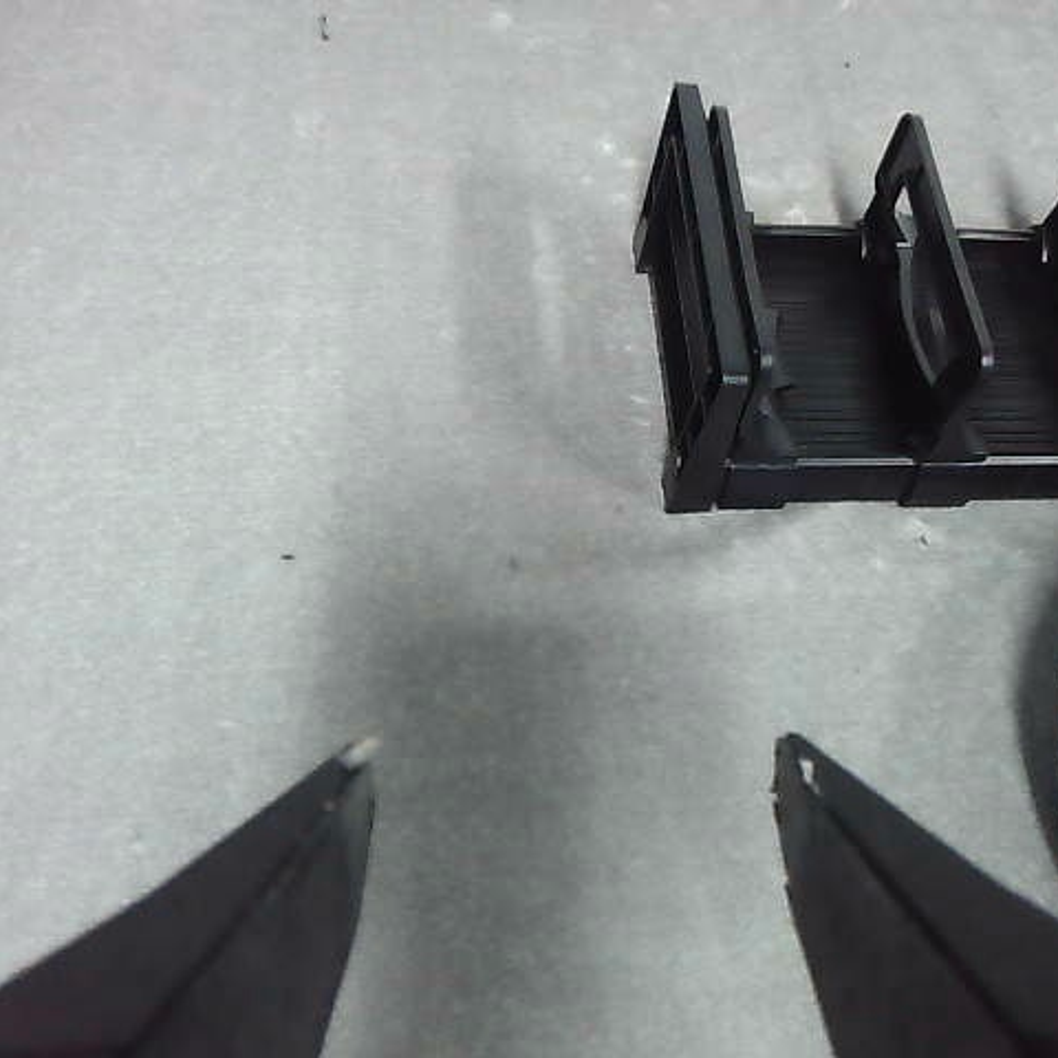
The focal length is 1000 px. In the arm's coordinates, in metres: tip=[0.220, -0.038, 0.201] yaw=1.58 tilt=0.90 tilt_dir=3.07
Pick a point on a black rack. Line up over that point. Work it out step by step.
Black rack: at (909, 358)
Spot straight below the gripper: (516, 972)
Gap right in the image ≈ 0.135 m
Gap up in the image ≈ 0.201 m
Image right, in the arm's axes = (cos(yaw), sin(yaw)) = (cos(1.58), sin(1.58)) = (-0.009, 1.000)
Image up, in the arm's axes = (-sin(yaw), cos(yaw)) = (-1.000, -0.009)
Move = gap right × image right + gap up × image up = 0.135 × (-0.009, 1.000) + 0.201 × (-1.000, -0.009) = (-0.202, 0.133) m
Target = tip + move = (0.220, -0.038) + (-0.202, 0.133) = (0.018, 0.095) m
Length of the move = √((-0.202)² + 0.133²) = 0.242 m
Lined up to begin with (within 0.02 m)? 0.242 ≥ 0.02, so no
